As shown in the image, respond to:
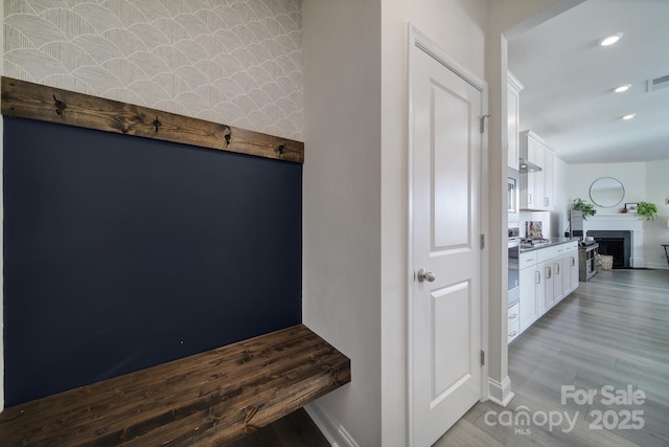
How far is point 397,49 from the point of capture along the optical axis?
108 centimetres

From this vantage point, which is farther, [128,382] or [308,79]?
[308,79]

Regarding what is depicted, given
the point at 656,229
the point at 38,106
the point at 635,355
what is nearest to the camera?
the point at 38,106

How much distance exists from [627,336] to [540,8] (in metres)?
3.22

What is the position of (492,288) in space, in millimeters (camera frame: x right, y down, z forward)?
(1066, 436, 1564)

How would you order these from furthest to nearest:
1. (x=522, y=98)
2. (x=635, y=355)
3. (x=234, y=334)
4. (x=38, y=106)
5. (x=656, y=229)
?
(x=656, y=229), (x=522, y=98), (x=635, y=355), (x=234, y=334), (x=38, y=106)

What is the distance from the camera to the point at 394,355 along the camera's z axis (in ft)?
3.48

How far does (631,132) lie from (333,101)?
5769 mm

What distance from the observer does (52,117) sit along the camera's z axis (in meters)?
0.95

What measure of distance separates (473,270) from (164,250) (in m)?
1.79

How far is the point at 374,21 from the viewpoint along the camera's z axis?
1046 millimetres

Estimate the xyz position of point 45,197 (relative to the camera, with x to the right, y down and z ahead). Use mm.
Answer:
(-1189, -108, 956)

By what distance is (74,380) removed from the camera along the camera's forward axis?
3.29 feet

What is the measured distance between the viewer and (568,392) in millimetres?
1634

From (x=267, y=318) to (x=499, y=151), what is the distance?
1867 millimetres

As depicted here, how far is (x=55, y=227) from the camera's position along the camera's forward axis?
97 cm

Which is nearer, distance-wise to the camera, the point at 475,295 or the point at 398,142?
the point at 398,142

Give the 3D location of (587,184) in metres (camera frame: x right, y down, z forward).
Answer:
(6.73, -1.03, 6.17)

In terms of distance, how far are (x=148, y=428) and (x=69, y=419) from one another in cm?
32

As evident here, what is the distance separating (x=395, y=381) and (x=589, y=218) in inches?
322

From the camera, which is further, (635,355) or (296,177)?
(635,355)

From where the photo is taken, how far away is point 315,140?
58.7 inches

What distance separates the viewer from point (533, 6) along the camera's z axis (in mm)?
1378
